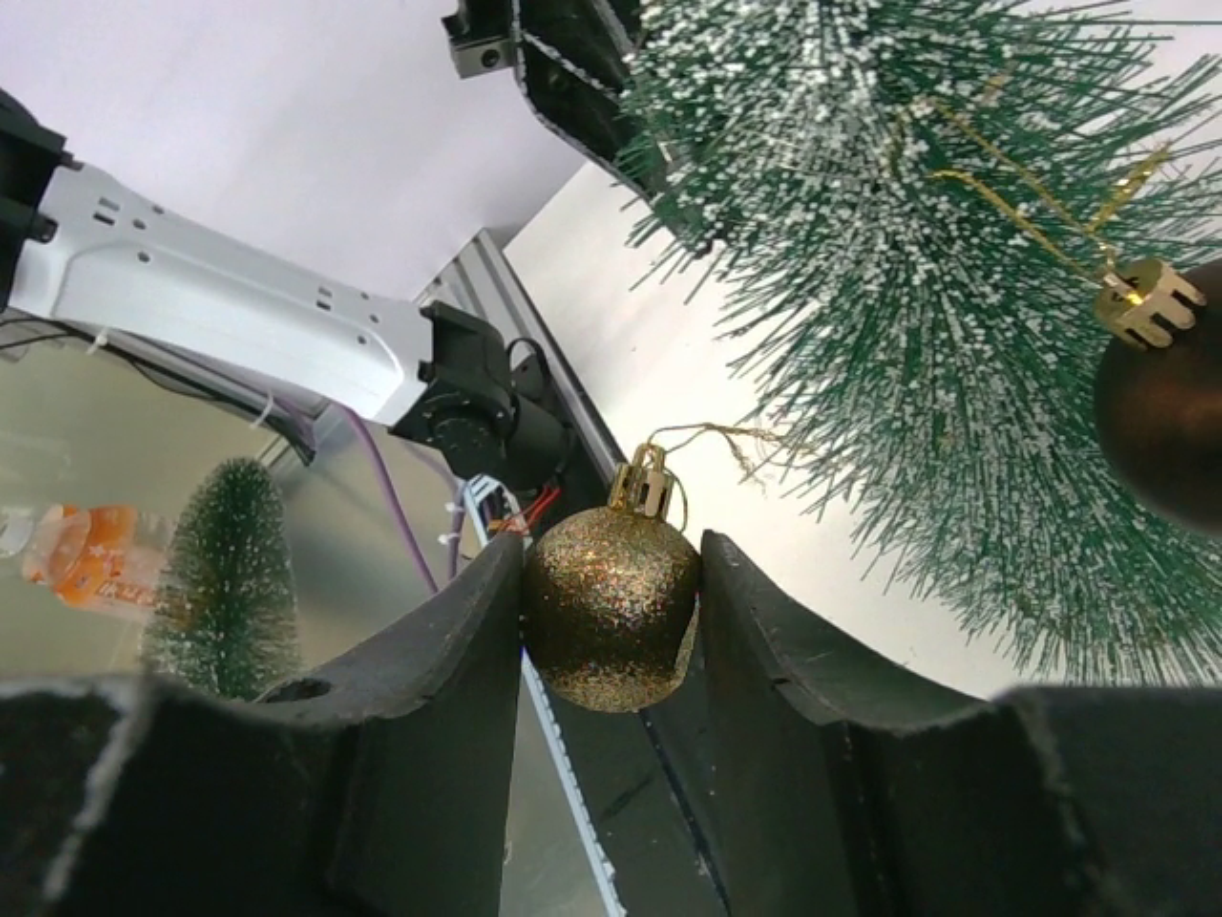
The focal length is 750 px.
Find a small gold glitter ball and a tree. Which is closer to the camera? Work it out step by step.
Small gold glitter ball: pixel (613, 574), depth ~ 13.0 cm
Tree: pixel (222, 629), depth ~ 60.6 cm
Comparison: 13.0 < 60.6
Closer to the camera: small gold glitter ball
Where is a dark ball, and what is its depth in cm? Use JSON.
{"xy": [1156, 396], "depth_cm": 11.6}
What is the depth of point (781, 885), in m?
0.08
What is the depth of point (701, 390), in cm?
51.5
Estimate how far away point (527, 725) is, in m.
0.49
